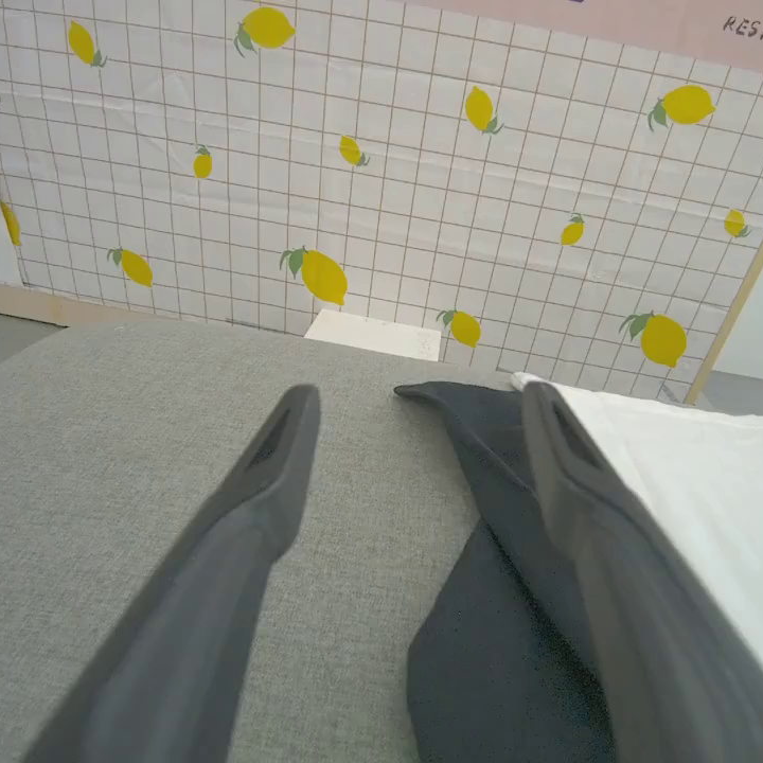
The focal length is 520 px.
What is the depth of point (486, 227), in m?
0.85
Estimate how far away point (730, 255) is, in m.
0.82
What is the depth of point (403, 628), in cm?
20.8
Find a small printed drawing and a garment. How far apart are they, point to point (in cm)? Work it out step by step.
Small printed drawing: pixel (324, 279), depth ≈ 92.9 cm
Garment: pixel (503, 690), depth ≈ 18.9 cm
Offset in the image plane ≈ 32.0 cm
Depth offset = 92.9 - 18.9 = 74.0 cm
Distance = √(offset in the image plane² + depth offset²) = √(32.0² + 74.0²) = 80.6 cm
